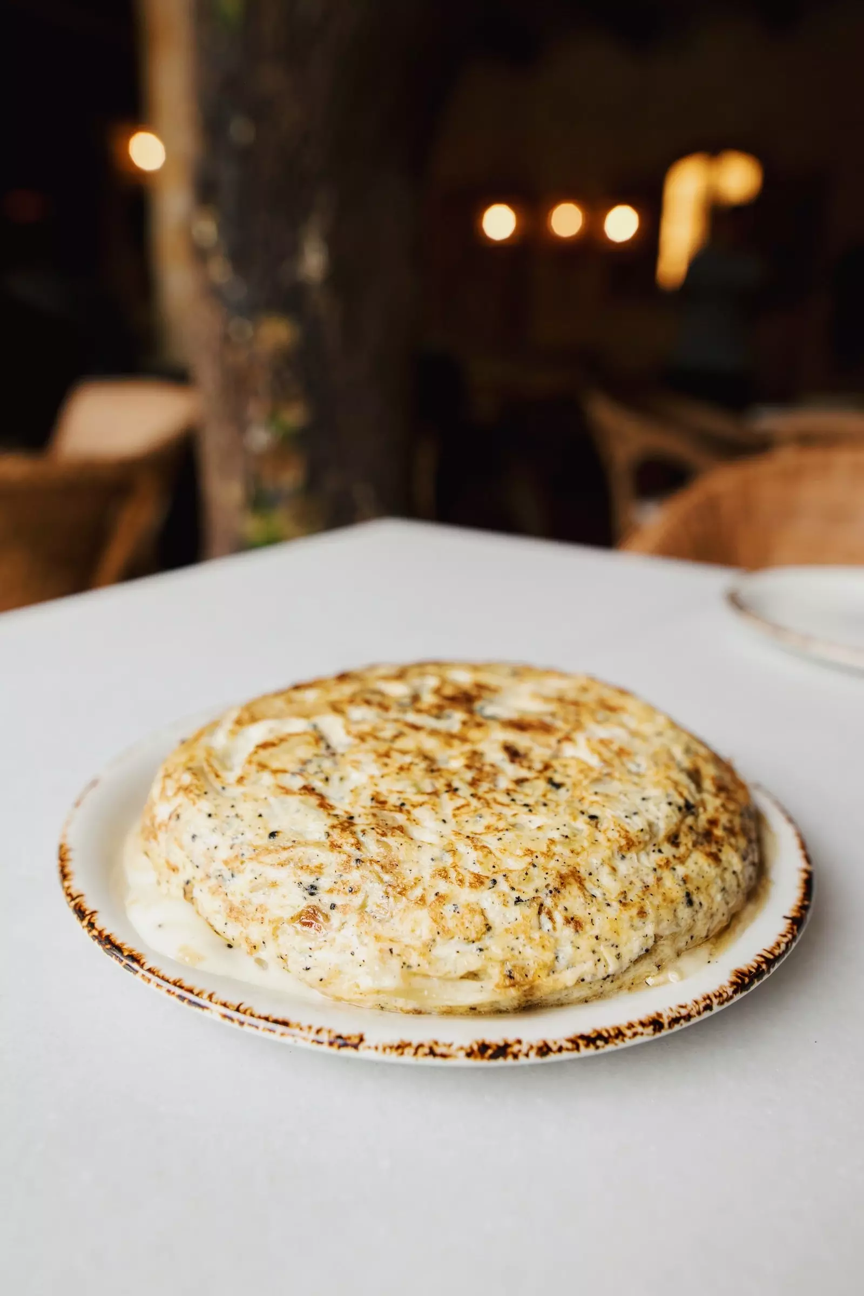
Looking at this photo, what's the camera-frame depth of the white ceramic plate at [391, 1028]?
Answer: 18.7 inches
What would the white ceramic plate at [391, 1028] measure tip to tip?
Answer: 9.3 inches
